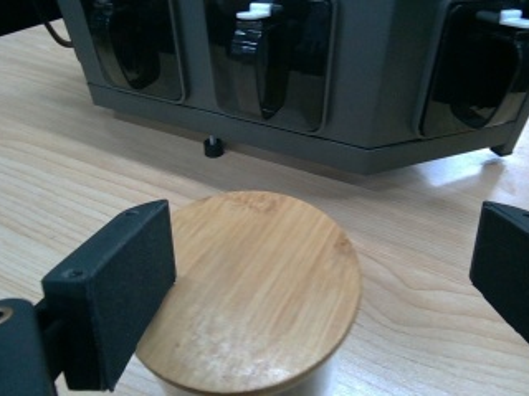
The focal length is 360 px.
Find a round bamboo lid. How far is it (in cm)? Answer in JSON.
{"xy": [253, 320], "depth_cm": 9.0}
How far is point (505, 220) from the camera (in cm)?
8.5
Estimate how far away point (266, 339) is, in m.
0.087
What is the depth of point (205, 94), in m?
0.259
